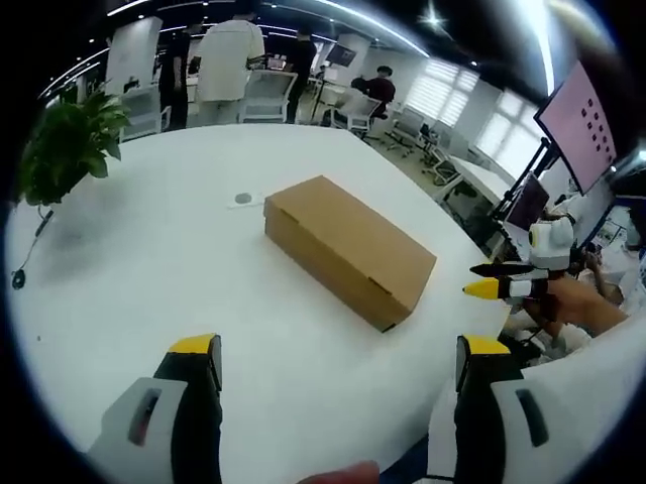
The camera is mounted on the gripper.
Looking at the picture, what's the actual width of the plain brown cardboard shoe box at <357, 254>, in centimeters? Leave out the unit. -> 16.7
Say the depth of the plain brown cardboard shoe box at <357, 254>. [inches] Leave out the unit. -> 12.4
